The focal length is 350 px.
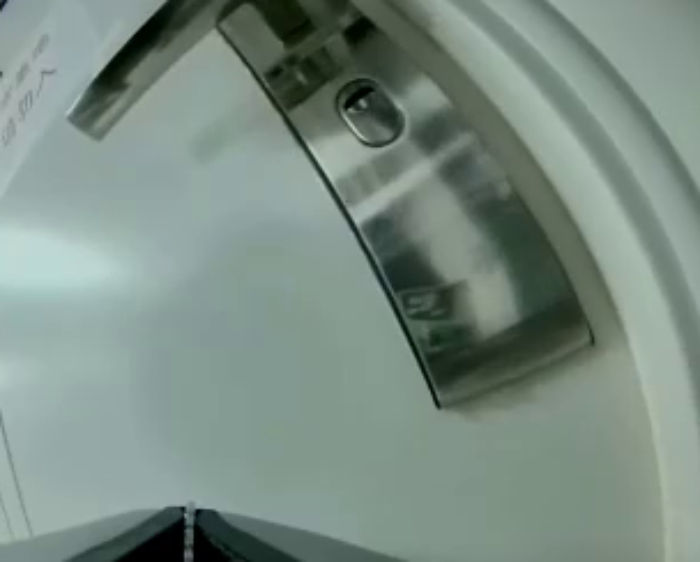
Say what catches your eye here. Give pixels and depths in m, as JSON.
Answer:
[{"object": "keyhole", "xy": [369, 109], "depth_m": 0.164}]

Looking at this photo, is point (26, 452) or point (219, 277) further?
point (26, 452)

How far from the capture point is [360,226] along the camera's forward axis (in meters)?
0.164

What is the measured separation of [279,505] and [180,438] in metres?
0.075

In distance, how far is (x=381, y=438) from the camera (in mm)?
156

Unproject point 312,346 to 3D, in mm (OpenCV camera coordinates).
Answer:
(-17, 32, 170)

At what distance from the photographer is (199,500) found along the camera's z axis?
17.2 cm

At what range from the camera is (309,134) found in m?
0.173

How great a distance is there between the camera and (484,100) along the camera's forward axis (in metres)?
0.152

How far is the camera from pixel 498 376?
0.146 metres

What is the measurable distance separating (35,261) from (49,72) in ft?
0.774

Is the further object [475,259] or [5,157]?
[5,157]

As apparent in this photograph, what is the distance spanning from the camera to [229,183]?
0.193 m

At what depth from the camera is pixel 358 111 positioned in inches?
6.53

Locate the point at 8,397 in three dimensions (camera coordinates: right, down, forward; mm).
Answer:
(-362, 121, 239)

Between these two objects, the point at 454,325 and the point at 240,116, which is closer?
the point at 454,325

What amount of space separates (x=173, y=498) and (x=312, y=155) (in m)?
0.223

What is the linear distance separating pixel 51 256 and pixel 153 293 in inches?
5.72
